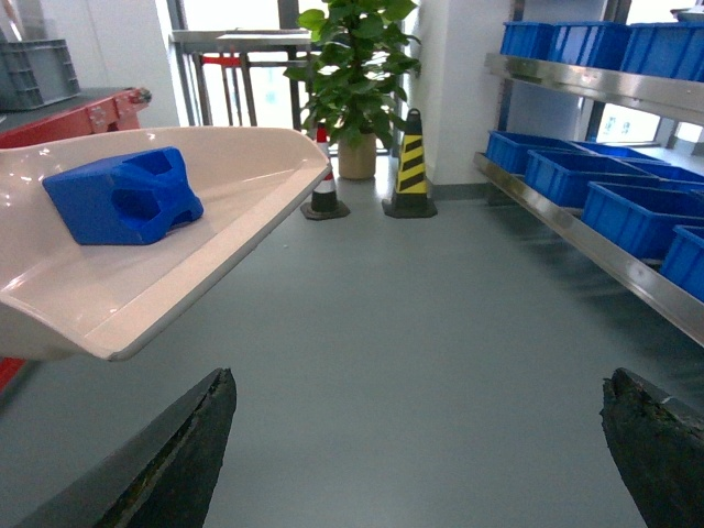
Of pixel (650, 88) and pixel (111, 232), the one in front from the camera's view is pixel (111, 232).
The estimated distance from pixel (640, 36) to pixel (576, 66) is 0.3 meters.
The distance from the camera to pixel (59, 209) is 0.3 meters.
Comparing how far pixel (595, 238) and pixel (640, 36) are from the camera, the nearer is pixel (640, 36).
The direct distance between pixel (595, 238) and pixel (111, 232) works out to 1.9 meters.
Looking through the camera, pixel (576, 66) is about 1.7 meters away.
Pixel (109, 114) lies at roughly 2.0 meters from the camera.
